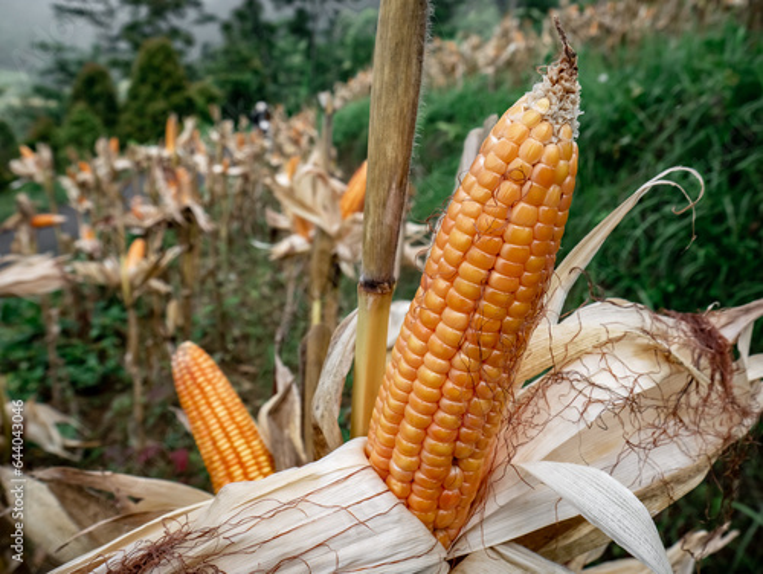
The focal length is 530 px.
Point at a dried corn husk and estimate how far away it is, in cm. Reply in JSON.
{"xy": [133, 274], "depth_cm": 98.2}
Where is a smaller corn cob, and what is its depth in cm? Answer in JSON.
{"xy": [218, 420], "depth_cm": 39.1}
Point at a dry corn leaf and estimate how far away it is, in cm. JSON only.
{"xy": [128, 489], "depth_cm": 38.4}
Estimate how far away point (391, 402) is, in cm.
27.9
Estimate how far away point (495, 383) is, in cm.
27.4
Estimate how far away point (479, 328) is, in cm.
25.8
